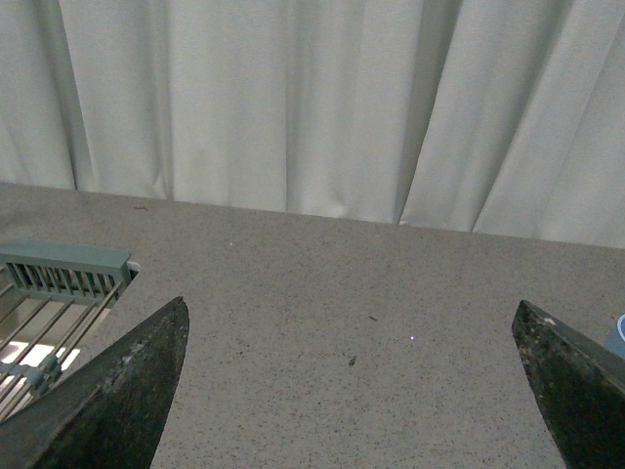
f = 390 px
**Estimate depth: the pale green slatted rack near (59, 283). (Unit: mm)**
539

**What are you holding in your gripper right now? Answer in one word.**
Nothing

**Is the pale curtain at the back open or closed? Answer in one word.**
Closed

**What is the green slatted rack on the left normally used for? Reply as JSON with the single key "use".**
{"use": "holding or draining items"}

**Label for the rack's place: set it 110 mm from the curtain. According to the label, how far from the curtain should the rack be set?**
110 mm

